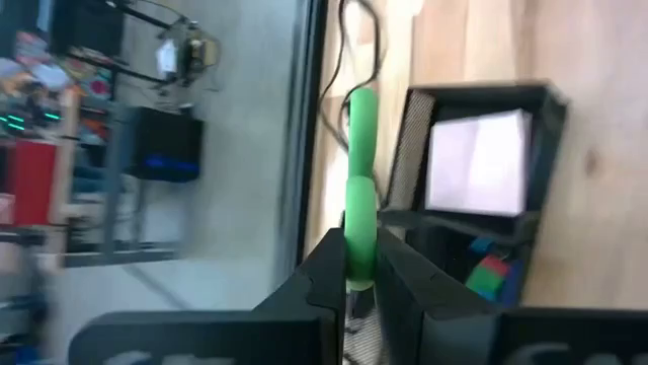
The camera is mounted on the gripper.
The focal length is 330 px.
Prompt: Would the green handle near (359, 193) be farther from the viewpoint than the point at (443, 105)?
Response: No.

